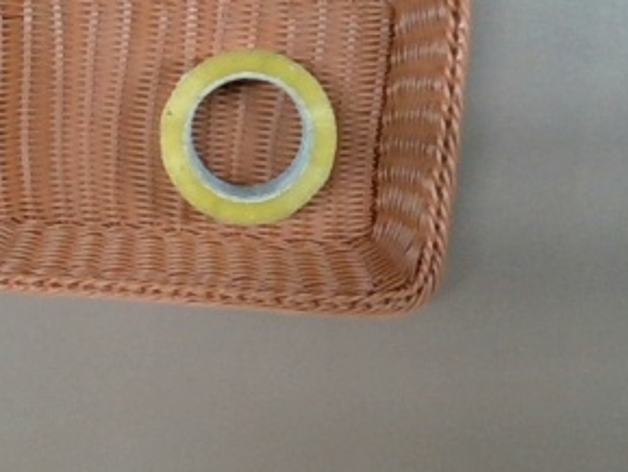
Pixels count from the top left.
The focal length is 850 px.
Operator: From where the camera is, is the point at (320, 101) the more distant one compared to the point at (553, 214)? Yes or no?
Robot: No
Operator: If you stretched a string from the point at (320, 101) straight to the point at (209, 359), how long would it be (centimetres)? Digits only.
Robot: 20.9
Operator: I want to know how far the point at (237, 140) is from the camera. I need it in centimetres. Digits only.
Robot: 59.0
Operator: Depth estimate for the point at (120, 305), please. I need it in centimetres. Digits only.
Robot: 60.3
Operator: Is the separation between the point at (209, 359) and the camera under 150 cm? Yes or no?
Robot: Yes
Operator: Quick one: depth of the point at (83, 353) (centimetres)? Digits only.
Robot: 60.6
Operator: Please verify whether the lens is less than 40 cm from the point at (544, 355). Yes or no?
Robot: No
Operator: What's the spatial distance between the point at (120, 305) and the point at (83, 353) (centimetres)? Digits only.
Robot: 4.6
